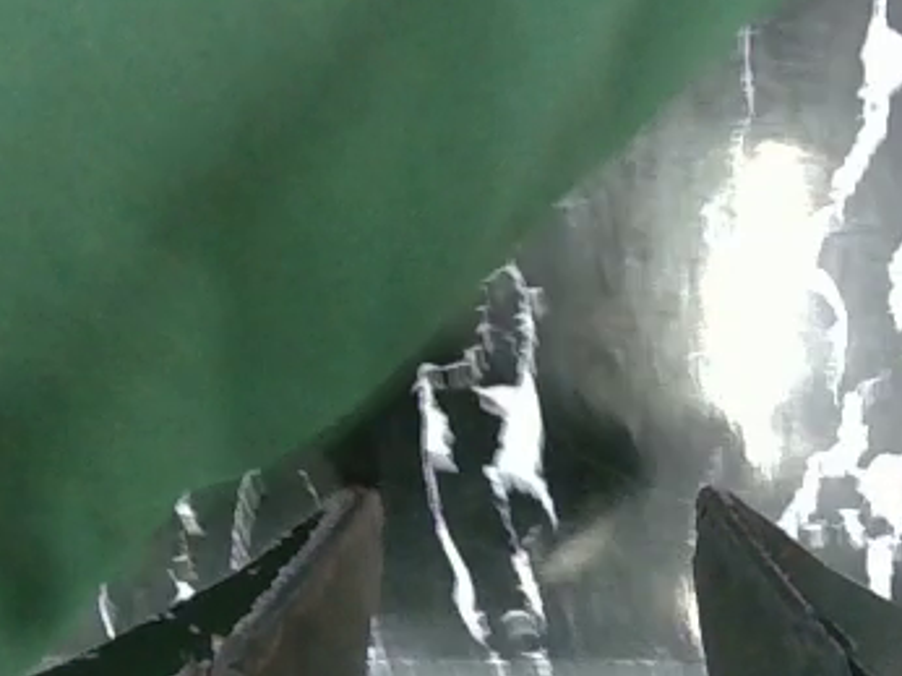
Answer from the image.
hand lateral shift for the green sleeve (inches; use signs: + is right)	-2.0
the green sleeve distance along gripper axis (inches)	1.4
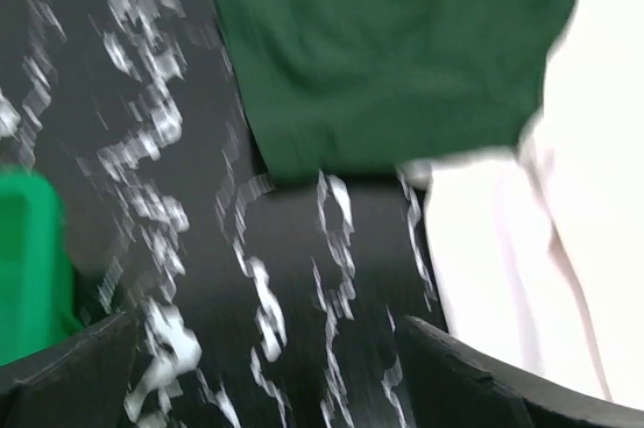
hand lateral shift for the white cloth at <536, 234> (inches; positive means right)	5.7
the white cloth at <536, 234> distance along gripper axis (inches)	3.8
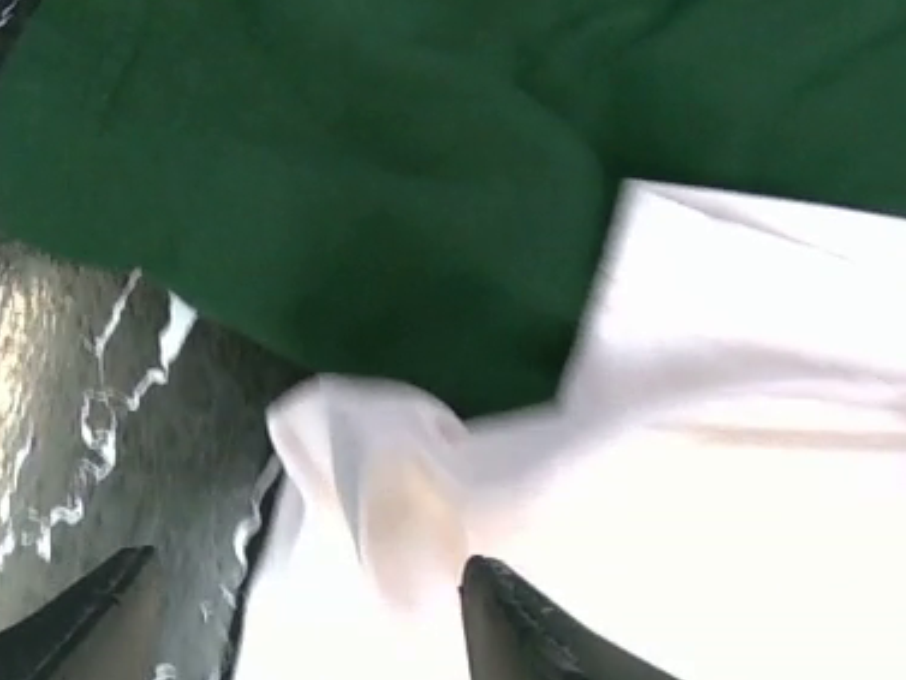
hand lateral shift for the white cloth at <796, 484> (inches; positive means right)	4.3
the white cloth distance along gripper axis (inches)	2.0
